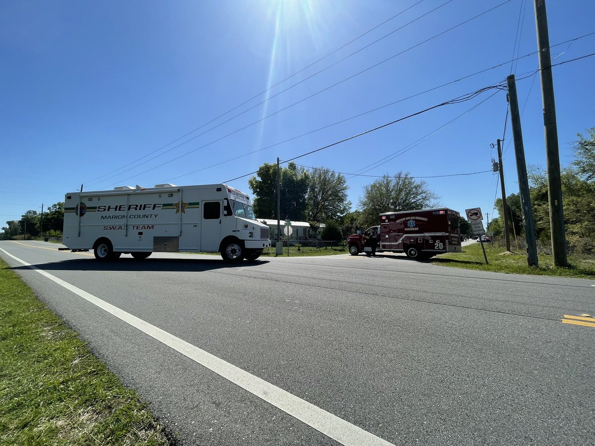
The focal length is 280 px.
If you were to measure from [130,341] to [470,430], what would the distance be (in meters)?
3.75

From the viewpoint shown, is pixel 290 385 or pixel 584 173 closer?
pixel 290 385

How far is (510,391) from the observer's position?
96.1 inches

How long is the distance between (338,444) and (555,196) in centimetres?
1454

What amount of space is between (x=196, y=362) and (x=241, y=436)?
1.34 m

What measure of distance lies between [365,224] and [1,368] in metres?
46.6

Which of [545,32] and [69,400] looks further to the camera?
[545,32]

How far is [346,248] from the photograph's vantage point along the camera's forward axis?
31859mm

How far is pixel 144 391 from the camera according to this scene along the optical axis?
248cm

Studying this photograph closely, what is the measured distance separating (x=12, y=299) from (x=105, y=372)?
5.31 metres

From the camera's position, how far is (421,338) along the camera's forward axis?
3.65m

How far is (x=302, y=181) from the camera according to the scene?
54.4 metres

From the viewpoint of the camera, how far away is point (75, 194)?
591 inches

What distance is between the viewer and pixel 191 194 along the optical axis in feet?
45.4

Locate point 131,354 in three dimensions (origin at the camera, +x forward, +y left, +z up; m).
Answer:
(3.25, 1.90, -1.51)

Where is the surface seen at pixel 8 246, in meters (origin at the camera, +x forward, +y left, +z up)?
(38.81, 39.49, -3.21)

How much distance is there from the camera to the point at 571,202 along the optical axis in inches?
802

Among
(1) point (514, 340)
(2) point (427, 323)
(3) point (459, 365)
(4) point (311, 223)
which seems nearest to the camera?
(3) point (459, 365)

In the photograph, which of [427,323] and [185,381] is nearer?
[185,381]

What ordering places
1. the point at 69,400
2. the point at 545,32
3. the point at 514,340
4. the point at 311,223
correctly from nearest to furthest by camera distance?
the point at 69,400 < the point at 514,340 < the point at 545,32 < the point at 311,223

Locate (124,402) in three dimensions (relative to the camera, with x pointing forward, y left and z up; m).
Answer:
(2.29, 1.40, -1.45)

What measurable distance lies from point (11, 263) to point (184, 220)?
34.1 feet

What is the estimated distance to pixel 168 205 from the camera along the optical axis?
14.0 meters
